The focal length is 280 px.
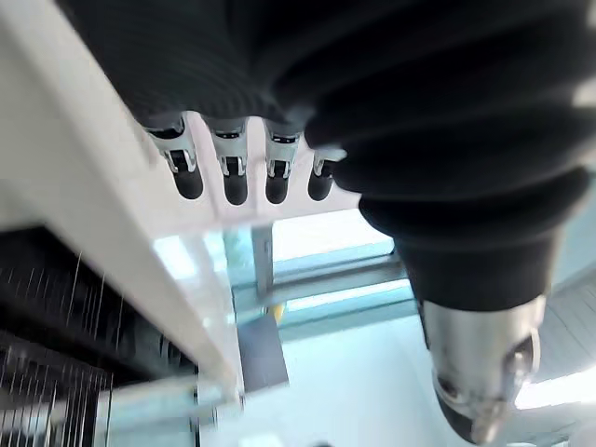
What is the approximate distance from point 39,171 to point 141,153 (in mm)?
97

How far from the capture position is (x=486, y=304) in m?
0.125

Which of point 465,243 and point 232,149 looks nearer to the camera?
point 465,243

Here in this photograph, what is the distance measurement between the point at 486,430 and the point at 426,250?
6.35 inches

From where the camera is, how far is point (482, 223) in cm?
8.6

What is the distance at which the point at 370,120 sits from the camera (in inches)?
2.65

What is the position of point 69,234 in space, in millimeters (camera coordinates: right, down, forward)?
(-115, 1, 137)

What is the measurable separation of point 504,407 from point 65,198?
0.260m

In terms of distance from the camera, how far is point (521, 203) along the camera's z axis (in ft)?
0.267

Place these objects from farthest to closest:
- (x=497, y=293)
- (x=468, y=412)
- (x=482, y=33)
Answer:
(x=468, y=412), (x=497, y=293), (x=482, y=33)

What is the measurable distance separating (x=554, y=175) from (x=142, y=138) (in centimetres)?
23.5

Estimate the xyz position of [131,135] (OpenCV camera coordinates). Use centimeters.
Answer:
(-11.7, -6.5, 18.8)

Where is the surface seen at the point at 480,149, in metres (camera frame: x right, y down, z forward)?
(0.044, -0.021, 0.070)

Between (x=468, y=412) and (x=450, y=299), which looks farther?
(x=468, y=412)

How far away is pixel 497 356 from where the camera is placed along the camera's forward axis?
14.4cm

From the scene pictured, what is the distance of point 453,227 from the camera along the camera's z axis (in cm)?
9.0

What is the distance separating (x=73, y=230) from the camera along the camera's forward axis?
0.138 m

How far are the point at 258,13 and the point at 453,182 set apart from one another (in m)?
0.060

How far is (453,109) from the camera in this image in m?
0.058

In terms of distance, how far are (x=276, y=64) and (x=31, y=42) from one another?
0.111 metres

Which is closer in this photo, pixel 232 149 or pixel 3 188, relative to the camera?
pixel 3 188

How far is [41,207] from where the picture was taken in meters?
0.119

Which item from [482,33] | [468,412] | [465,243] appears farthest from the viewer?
[468,412]
